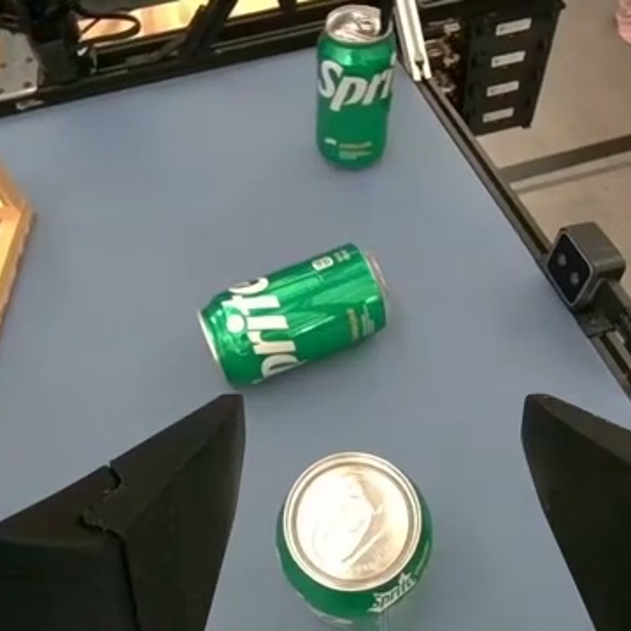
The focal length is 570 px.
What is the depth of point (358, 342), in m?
0.426
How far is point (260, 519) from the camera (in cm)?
35.1
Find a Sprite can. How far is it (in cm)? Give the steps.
Location: (354, 517)
Edges: (281, 515), (427, 565)
Apparent size = √((427 - 281)² + (565 - 515)²) = 154 px
Real size ≈ 6.1 cm
Depth = focal length · real size / apparent size = 570 · 6.1 / 154 = 22.6 cm
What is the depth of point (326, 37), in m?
0.444
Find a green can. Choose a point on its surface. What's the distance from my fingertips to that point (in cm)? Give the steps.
Where the fingertips would meet: pixel (383, 420), depth ≈ 11.0 cm
Green can: pixel (354, 49), depth ≈ 43.9 cm
Ahead = object depth - fingertip depth = 43.9 - 11.0 = 32.9 cm
Right of the fingertips ≈ 0.8 cm
Down from the fingertips ≈ -23.0 cm
Straight-line distance = √(ahead² + right² + down²) = √(32.9² + 0.8² + (-23.0)²) = 40.2 cm
